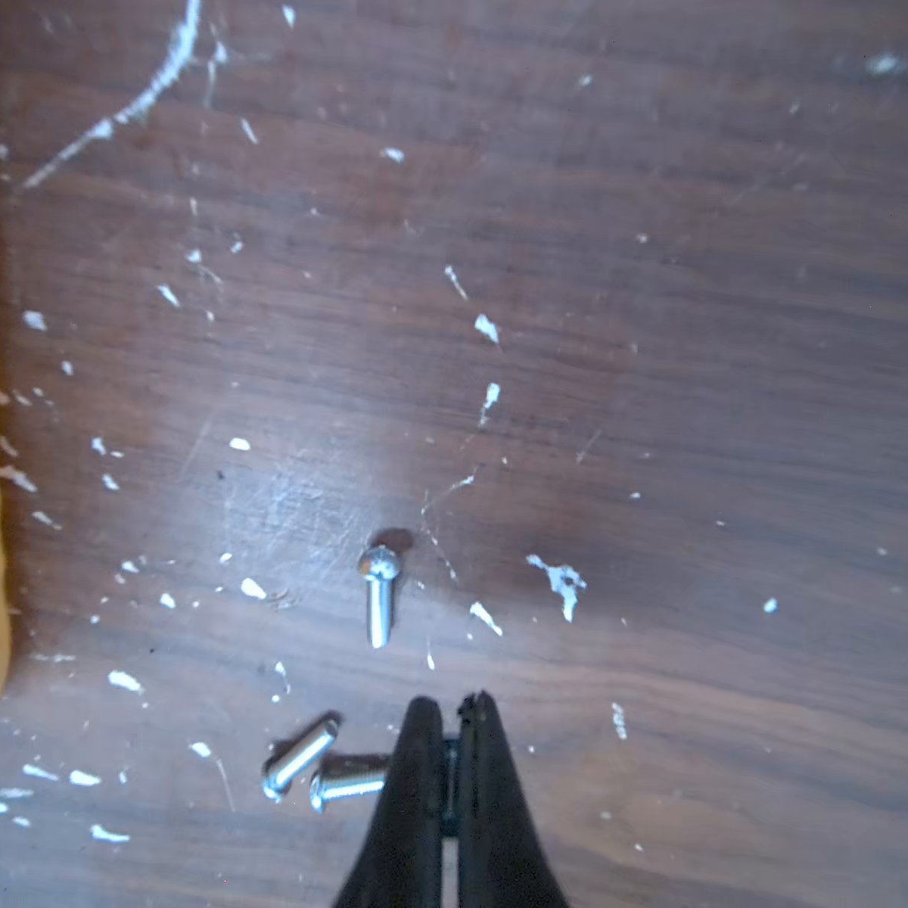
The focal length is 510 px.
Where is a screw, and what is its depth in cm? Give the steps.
Pixel: (381, 562)
Edge pixels: (379, 545), (379, 647)
Size in pixels = 647 - 545 = 102 px
True size: about 2.4 cm
Distance from the camera = focal length * true size / size in pixels = 510 * 2.4 / 102 = 12.0 cm
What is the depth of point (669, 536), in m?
0.12
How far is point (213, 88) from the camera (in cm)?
9.6
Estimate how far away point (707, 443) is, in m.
0.11
